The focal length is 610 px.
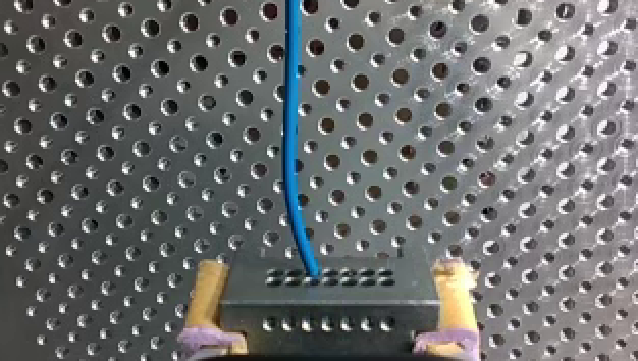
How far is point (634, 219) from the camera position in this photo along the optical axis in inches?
12.92

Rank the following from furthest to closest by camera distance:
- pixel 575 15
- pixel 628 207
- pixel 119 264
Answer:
pixel 119 264
pixel 628 207
pixel 575 15

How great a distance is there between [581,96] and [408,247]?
0.388 ft

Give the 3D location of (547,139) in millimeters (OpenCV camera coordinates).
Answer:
(118, -21, 316)

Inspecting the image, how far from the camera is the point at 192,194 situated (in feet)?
1.105

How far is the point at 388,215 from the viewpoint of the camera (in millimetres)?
334

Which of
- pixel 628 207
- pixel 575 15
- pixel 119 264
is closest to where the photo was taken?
pixel 575 15

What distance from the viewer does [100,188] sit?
0.338m

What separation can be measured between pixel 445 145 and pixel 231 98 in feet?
0.376

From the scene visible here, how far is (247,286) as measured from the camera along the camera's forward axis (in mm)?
118

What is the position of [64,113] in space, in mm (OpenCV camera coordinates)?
(-134, -35, 325)

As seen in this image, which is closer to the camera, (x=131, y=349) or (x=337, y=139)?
(x=337, y=139)

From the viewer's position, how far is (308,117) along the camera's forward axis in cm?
31.9

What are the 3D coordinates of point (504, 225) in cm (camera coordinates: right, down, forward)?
(10.1, 2.4, 33.3)

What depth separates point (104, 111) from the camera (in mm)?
324

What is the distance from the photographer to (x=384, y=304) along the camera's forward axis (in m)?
0.113

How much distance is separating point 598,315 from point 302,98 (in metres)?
0.208

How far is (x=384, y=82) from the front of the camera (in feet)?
1.020

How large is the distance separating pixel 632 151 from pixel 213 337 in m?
0.276

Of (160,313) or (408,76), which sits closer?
(408,76)

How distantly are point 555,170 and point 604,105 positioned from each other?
0.040 meters

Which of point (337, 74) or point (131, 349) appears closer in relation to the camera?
point (337, 74)

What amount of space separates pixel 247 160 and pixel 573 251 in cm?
18.5
